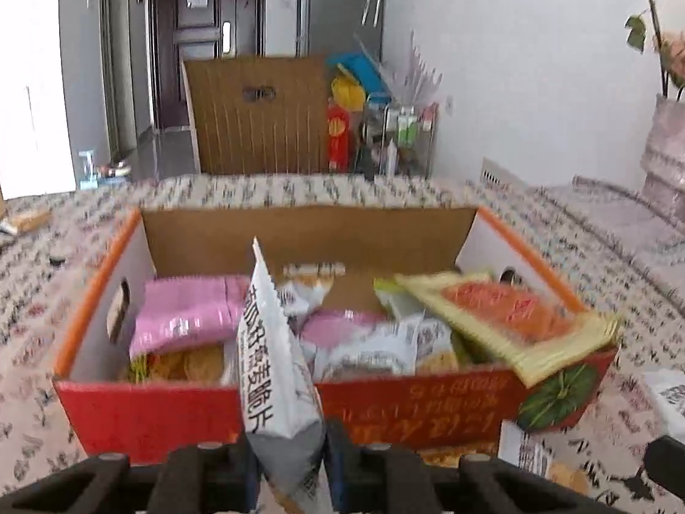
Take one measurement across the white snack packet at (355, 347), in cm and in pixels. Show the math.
Real span ~ 5.8 cm
Edge pixels: (319, 350), (417, 344)
Span in the image = sqrt((417 - 319)**2 + (350 - 344)**2) = 98 px
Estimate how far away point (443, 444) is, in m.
0.26
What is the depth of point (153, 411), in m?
0.21
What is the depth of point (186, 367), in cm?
26.4
